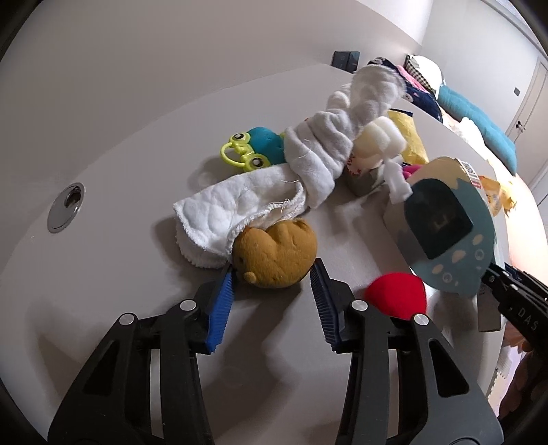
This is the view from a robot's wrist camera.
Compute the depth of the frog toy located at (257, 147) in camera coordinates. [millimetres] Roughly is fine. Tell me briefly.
161 millimeters.

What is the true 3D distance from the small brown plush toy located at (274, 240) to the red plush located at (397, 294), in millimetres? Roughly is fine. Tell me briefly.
Straight line: 84 millimeters.

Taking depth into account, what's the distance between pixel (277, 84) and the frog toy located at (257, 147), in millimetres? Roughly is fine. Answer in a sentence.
My estimate is 225 millimeters.

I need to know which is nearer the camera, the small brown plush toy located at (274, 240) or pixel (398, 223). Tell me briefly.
The small brown plush toy located at (274, 240), it seems.

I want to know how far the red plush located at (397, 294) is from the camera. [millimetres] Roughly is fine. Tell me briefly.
Looks like 108 millimeters.

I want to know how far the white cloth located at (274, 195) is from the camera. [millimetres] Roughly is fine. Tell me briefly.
Around 136 millimeters.

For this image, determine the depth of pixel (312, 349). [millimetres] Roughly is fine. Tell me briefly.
About 109 millimeters from the camera.

